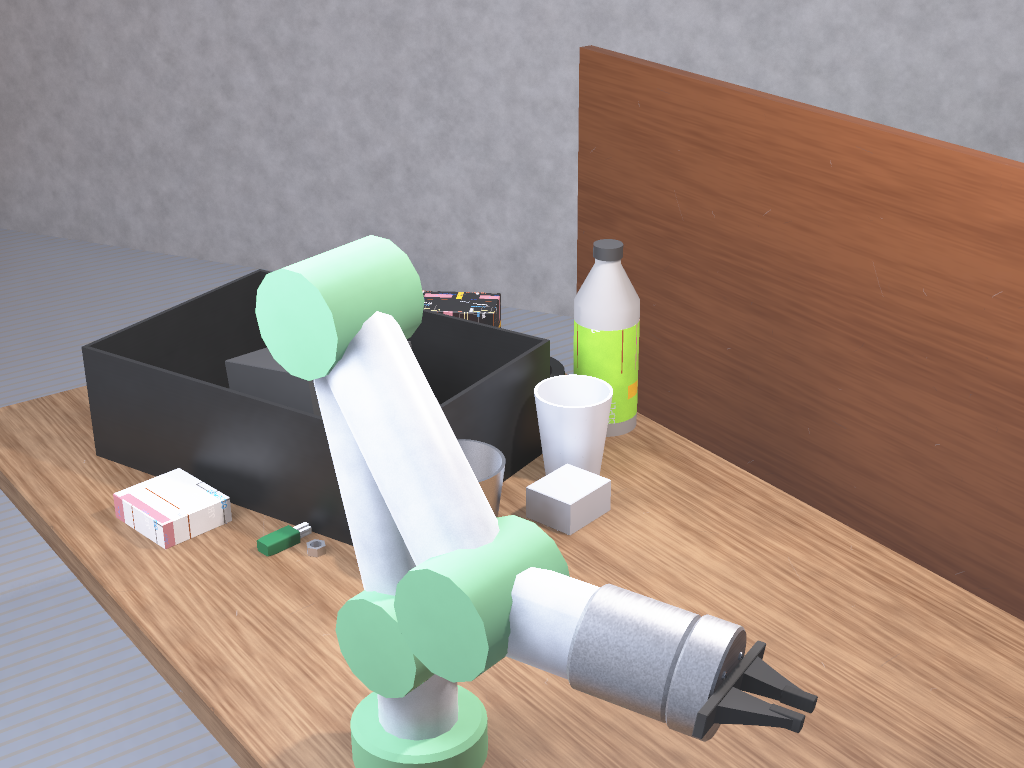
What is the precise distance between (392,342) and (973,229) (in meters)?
0.78

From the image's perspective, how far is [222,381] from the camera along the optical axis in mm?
1667

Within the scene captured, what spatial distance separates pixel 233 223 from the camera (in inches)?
174.11

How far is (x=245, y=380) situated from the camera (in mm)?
1458

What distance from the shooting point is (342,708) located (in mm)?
1152

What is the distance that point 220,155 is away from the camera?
434.7cm

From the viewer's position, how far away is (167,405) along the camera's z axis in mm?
1446

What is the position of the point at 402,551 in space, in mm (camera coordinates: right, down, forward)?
(-73, 112, 1010)

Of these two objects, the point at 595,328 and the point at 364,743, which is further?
the point at 595,328

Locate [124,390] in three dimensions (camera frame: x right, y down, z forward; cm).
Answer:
(-37.7, 0.6, 147.4)

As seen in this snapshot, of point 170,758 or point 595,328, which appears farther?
point 170,758

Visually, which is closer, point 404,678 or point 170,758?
point 404,678

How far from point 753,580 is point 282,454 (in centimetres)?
43.7

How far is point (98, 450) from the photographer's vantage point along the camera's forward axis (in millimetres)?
1532

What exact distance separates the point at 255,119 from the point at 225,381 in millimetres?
2714

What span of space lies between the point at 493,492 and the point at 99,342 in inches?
18.25

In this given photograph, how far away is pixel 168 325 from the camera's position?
5.171 feet
